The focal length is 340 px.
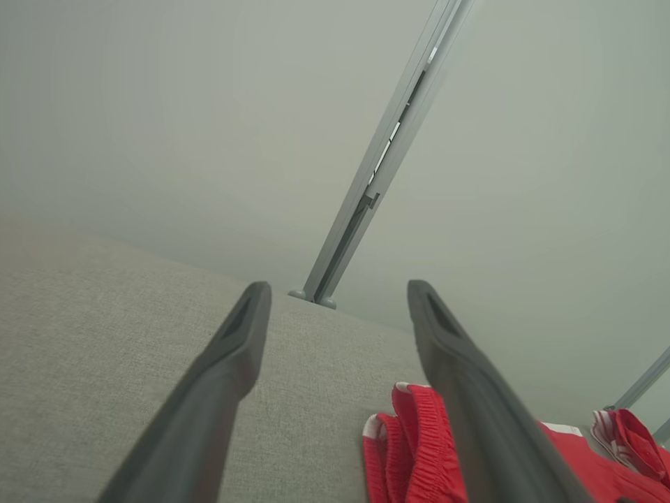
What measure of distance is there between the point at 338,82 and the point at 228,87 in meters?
0.191

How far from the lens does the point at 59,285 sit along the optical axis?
293 mm

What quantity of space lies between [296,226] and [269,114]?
0.213 m

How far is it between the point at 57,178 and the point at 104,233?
12.1 centimetres

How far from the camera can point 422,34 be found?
60.5 cm

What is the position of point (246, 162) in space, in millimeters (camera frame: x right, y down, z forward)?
(-165, -166, 650)

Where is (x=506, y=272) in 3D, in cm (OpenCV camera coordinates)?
(41.1, 4.9, 80.6)

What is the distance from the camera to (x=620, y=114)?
688mm

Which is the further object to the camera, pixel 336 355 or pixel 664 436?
pixel 664 436

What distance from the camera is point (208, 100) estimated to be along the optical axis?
603 millimetres

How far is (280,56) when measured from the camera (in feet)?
1.942

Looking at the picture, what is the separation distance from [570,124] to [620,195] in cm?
22.3

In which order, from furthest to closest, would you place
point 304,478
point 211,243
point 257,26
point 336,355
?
point 211,243
point 257,26
point 336,355
point 304,478

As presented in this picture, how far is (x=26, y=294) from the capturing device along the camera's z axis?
268 millimetres

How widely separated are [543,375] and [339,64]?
959 mm

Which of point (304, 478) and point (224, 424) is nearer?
point (224, 424)

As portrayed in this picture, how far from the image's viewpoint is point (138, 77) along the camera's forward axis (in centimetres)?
57.8

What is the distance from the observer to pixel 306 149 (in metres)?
0.655

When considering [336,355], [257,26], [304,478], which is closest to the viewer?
[304,478]

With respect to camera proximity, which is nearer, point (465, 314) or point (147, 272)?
point (147, 272)

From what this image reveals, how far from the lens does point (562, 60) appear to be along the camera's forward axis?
642 millimetres

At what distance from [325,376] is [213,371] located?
267 millimetres

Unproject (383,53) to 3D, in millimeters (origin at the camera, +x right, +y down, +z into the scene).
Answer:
(86, -348, 608)
